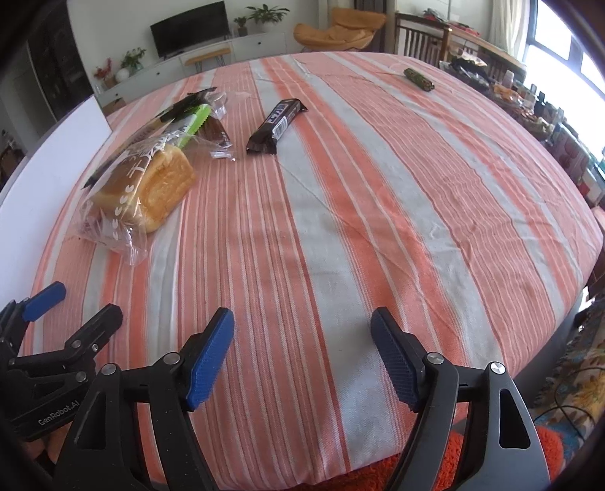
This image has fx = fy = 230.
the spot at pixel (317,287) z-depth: 131 mm
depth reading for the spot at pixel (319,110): 248 mm
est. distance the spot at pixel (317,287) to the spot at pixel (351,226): 48 mm
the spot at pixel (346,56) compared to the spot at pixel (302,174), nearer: the spot at pixel (302,174)
